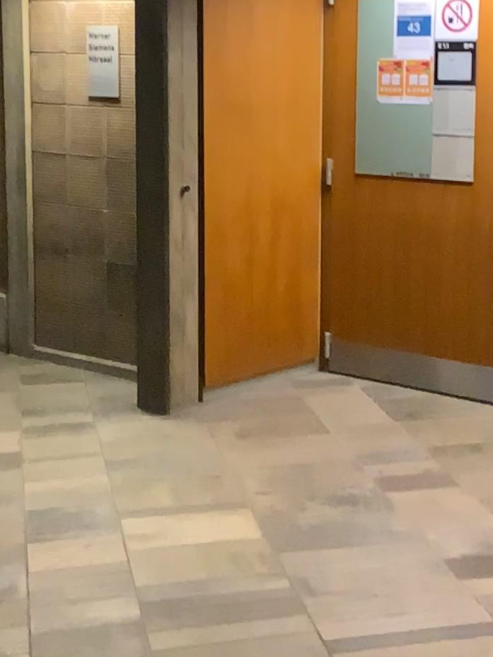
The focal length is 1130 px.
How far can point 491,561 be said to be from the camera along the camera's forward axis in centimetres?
355

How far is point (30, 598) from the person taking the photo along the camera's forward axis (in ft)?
10.9

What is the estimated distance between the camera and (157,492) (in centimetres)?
407

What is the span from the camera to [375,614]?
3230 mm

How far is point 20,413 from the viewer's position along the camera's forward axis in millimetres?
4950

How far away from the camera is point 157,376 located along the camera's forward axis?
5.07 meters

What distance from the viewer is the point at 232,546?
12.0 ft

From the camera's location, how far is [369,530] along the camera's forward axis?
149 inches
